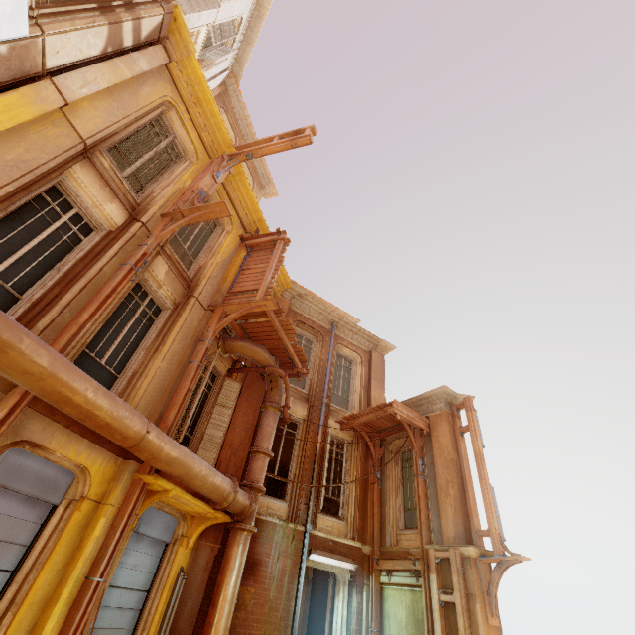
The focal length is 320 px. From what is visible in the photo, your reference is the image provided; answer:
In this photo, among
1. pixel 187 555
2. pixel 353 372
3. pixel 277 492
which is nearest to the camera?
pixel 187 555

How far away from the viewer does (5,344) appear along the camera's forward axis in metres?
3.46

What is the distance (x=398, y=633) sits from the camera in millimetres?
8430

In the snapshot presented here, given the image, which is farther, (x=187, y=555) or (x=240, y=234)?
(x=240, y=234)

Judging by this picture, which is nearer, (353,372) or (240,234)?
(240,234)

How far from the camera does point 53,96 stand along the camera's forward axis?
513 cm

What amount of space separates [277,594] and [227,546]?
6.55ft

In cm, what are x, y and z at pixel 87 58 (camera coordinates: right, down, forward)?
(-419, -473, 579)

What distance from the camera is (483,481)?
8.73 meters

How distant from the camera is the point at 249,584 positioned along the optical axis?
7.81 metres

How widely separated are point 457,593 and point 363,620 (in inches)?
121

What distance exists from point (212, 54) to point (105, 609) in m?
16.5

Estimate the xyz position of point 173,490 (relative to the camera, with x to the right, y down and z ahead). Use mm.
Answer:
(-2767, 3319, 6086)

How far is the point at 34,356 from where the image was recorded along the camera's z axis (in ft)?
12.1

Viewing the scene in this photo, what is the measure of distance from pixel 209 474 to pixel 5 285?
480cm

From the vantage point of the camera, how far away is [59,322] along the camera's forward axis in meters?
5.10

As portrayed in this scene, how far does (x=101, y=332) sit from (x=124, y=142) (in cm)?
434

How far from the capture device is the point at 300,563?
8695mm

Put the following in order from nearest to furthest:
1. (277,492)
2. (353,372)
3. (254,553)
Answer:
1. (254,553)
2. (353,372)
3. (277,492)

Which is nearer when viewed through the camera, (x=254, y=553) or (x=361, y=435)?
(x=254, y=553)

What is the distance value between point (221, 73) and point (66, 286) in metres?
12.9

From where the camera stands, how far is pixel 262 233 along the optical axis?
11.8 m

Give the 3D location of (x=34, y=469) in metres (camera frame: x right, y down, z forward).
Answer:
(-4.18, 2.24, 4.68)
